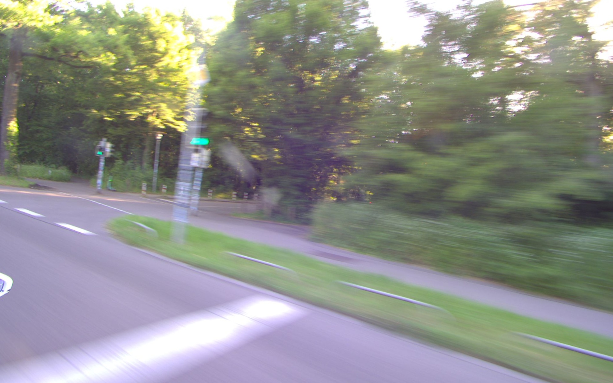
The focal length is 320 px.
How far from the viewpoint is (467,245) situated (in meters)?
8.17

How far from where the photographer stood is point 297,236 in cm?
1140

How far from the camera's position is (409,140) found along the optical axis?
11.5 m

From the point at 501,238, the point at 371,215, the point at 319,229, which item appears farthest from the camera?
the point at 319,229

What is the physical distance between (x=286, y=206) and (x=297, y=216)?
0.81 meters

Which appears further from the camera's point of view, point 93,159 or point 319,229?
point 93,159

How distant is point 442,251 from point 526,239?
203 cm

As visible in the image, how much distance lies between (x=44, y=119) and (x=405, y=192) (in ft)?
134

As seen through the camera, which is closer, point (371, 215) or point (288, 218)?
point (371, 215)

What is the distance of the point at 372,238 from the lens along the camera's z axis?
30.9 ft

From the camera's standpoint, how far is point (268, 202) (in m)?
17.3

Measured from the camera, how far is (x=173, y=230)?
29.2 ft

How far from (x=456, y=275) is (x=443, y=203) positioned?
205cm

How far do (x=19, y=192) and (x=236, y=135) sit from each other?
1018 centimetres

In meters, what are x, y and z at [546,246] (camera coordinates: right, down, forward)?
(6.03, 1.13, 7.98)

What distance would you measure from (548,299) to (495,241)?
169 centimetres

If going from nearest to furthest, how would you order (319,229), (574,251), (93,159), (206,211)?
(574,251) → (319,229) → (206,211) → (93,159)

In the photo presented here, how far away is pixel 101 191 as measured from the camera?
65.3 ft

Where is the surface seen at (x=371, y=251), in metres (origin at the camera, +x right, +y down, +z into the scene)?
(1.88, 1.45, 9.32)

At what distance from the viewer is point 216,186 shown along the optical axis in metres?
30.3

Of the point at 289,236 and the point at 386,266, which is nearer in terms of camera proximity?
the point at 386,266

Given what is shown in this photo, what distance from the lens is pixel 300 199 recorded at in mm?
16906

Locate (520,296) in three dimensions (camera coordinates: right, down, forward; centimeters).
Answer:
(446, 195, 662)
